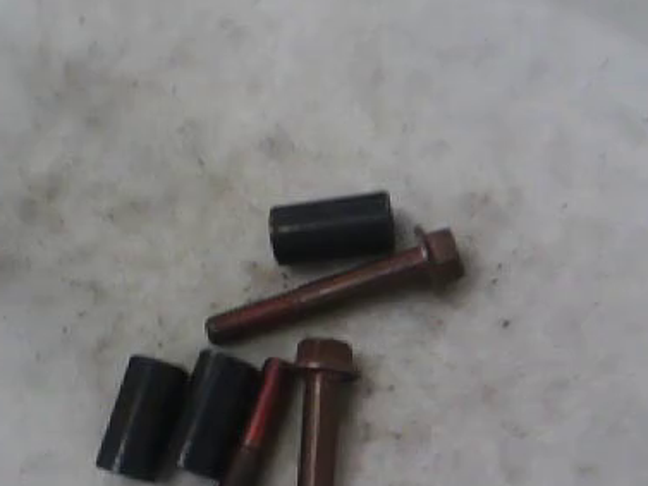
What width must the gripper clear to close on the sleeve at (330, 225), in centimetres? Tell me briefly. A grasp on the sleeve at (330, 225) requires a jaw opening of about 1.7 centimetres.
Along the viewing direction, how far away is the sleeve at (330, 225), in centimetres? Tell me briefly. Looking through the camera, the sleeve at (330, 225) is about 23.2 centimetres away.
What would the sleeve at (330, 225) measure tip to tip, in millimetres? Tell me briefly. The longest visible dimension of the sleeve at (330, 225) is 34 millimetres.
